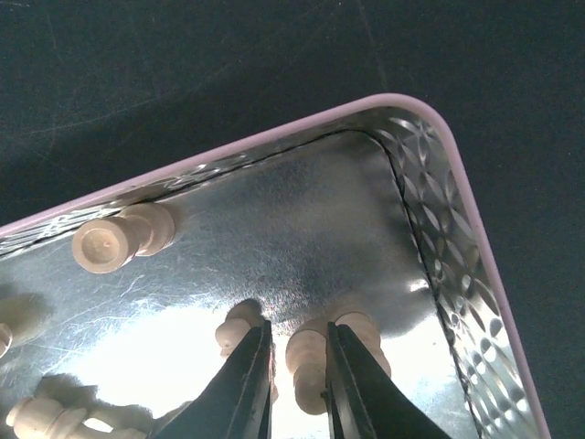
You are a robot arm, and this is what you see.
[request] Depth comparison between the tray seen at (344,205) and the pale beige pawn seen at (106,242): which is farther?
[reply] the tray
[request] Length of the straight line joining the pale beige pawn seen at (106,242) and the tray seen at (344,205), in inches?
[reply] around 2.8in
